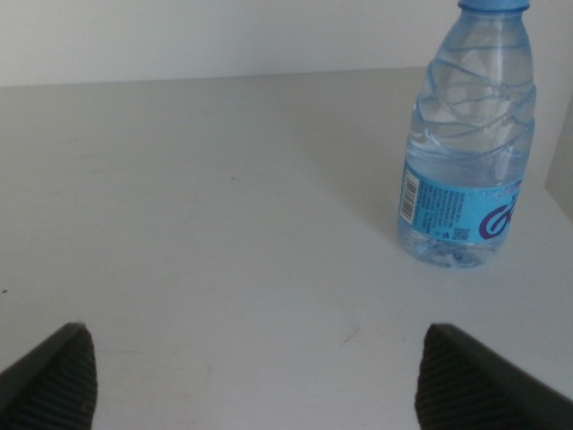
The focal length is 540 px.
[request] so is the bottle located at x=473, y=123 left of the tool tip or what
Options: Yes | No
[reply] No
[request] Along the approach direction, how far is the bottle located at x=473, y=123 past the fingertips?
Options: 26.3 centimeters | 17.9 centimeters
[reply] 17.9 centimeters
